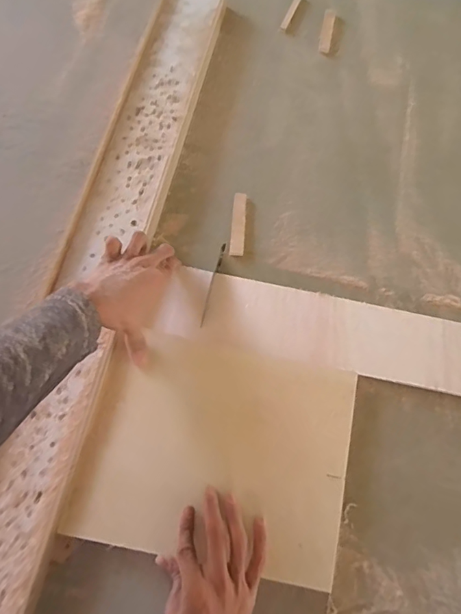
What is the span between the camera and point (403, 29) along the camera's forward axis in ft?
2.538

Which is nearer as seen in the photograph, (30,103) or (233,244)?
(233,244)

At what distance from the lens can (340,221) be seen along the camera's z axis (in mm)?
672

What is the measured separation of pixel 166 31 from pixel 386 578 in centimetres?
85.4

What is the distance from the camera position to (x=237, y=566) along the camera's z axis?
492 millimetres

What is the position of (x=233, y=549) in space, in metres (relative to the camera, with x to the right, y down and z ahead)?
(0.005, 0.258, 0.500)

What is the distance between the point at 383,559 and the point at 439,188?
52.3 cm

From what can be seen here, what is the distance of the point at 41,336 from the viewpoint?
1.406ft

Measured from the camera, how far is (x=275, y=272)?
64.5 cm

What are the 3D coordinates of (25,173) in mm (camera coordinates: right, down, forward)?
(-307, -202, 697)

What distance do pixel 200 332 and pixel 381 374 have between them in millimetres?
244

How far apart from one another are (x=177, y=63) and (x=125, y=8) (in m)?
0.161

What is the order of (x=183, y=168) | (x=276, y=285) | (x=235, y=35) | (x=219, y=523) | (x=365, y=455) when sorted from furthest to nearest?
(x=235, y=35), (x=183, y=168), (x=276, y=285), (x=365, y=455), (x=219, y=523)

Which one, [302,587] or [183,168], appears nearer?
[302,587]

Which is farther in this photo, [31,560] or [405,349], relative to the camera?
[405,349]

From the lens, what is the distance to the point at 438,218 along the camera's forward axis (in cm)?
66.8

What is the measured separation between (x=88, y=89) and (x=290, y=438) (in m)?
0.636

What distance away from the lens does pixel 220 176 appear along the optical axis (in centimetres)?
69.4

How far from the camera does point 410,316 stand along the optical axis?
0.617 m

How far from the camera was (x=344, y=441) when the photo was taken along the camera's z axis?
0.566 metres

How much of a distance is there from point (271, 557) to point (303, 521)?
5.2 centimetres

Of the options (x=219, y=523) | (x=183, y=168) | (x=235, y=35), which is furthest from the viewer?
(x=235, y=35)

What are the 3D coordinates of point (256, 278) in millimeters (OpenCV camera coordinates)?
(38, -41, 643)
